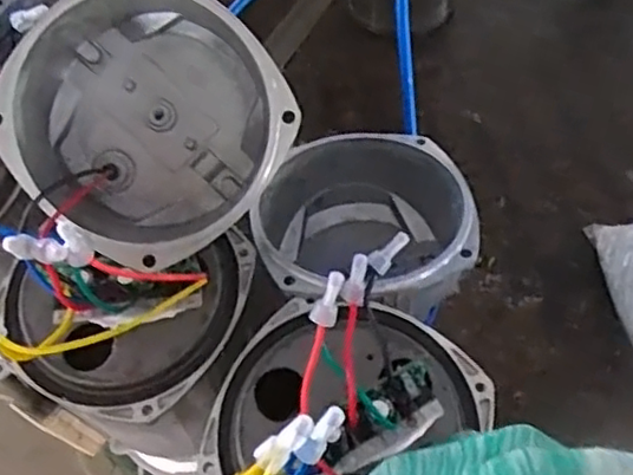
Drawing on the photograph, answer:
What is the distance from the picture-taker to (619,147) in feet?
2.240

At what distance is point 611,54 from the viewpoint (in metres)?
0.704

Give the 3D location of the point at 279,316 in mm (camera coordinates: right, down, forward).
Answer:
(-20, 43, 395)

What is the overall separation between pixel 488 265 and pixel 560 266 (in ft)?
0.225

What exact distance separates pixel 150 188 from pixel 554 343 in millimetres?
378

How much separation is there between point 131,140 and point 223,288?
0.104 m

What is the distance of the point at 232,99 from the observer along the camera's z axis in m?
0.411

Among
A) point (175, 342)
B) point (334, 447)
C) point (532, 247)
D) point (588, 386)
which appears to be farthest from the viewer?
point (532, 247)

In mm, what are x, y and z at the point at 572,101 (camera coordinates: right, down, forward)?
(252, -134, 702)

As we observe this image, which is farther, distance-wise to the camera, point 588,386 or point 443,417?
point 588,386

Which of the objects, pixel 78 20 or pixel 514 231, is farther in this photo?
pixel 514 231

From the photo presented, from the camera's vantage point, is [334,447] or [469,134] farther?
[469,134]

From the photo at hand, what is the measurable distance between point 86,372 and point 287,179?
0.174 metres

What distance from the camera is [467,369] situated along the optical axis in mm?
376

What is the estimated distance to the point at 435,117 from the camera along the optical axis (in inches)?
26.93

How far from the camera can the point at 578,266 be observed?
0.654m

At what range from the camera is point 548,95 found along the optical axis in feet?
2.320

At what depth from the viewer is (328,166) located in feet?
1.606

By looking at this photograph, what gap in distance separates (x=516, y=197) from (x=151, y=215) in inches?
15.29

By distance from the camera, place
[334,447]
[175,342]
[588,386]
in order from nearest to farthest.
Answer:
[334,447]
[175,342]
[588,386]

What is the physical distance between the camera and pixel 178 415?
0.434 metres

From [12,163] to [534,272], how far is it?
46.2 cm

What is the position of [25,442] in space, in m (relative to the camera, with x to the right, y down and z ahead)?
(-0.550, 0.386, 1.372)
